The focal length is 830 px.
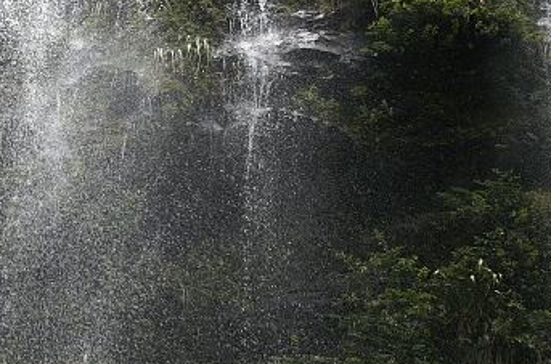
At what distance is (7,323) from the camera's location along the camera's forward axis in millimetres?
8941

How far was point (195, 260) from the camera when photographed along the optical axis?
992cm

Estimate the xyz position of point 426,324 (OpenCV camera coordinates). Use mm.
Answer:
(1639, 1592, 9558)

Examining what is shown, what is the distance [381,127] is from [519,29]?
2.08 meters

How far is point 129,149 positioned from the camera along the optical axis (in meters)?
10.4

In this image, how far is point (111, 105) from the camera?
1075 centimetres

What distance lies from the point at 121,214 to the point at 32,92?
220 cm

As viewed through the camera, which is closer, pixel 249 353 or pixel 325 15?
pixel 249 353

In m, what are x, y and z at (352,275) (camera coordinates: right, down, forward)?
(0.88, 1.10, 10.00)

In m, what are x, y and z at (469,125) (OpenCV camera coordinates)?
(2.41, -0.70, 11.17)

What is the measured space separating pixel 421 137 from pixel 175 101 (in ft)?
10.4

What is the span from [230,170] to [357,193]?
62.8 inches

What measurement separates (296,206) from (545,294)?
2.95 m

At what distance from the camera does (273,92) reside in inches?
441

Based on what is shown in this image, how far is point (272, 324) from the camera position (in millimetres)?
9601

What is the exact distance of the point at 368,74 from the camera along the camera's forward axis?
11.4 m

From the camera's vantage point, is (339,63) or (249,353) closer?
(249,353)

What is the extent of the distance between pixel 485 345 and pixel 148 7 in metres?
6.35

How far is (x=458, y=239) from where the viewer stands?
1032 centimetres

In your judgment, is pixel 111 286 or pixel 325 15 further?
pixel 325 15

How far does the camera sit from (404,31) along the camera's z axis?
11.1 metres
